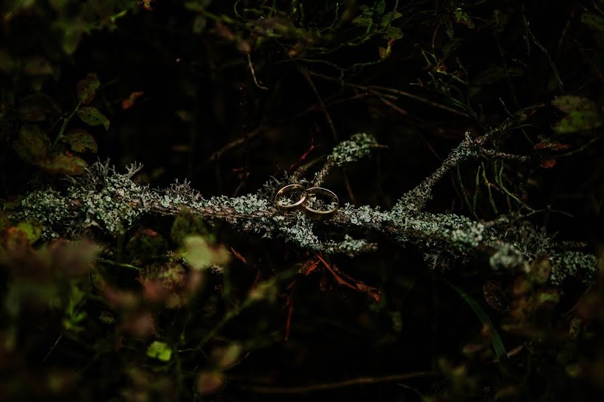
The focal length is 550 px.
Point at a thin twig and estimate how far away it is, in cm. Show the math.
Location: (337, 383)
Endpoints: (239, 387), (438, 373)
Size in pixels = sqrt((438 - 239)^2 + (387 - 373)^2) = 199 px
Real size ≈ 12.7 cm
Distance = focal length * real size / size in pixels = 550 * 12.7 / 199 = 35.1 cm
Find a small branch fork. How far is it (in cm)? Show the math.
Location: (302, 226)
Endpoints: (24, 202), (592, 258)
Size in pixels = sqrt((592 - 24)^2 + (258 - 202)^2) = 571 px
Real size ≈ 31.4 cm
Distance = focal length * real size / size in pixels = 550 * 31.4 / 571 = 30.2 cm
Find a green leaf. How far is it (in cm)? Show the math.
Location: (484, 321)
Endpoints: (443, 280), (507, 358)
Size in pixels = sqrt((507 - 443)^2 + (358 - 280)^2) = 101 px
Real size ≈ 5.6 cm
Distance = focal length * real size / size in pixels = 550 * 5.6 / 101 = 30.5 cm
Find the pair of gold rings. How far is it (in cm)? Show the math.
Location: (305, 199)
Endpoints: (274, 194), (339, 206)
Size in pixels = sqrt((339 - 274)^2 + (206 - 194)^2) = 66 px
Real size ≈ 3.6 cm
Distance = focal length * real size / size in pixels = 550 * 3.6 / 66 = 30.0 cm
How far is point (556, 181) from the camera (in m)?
0.354
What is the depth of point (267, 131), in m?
0.374
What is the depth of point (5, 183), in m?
0.306
